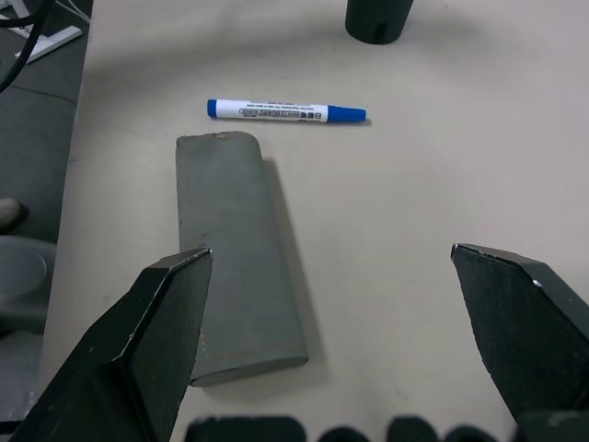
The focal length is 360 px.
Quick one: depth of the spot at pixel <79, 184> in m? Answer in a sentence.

Measured from the camera, the spot at pixel <79, 184> is 0.240 metres away.

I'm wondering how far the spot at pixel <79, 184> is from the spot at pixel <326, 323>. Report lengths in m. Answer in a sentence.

Measured point to point, the spot at pixel <326, 323> and the spot at pixel <79, 184> are 0.185 metres apart.

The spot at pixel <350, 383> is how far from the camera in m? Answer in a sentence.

From where the picture was taken, the spot at pixel <350, 383> is about 0.189 metres away.

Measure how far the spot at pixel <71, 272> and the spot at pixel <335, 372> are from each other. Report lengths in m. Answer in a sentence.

The distance from the spot at pixel <71, 272> to the spot at pixel <335, 372> is 0.160 metres.

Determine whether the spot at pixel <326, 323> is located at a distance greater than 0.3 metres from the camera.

no

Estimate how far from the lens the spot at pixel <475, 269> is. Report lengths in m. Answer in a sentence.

The distance from the camera to the spot at pixel <475, 269> is 0.090 metres.

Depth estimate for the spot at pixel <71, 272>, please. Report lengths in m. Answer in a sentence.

The distance from the camera to the spot at pixel <71, 272> is 0.208 metres.

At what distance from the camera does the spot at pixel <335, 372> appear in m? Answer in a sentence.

Measured from the camera, the spot at pixel <335, 372> is 0.192 metres away.

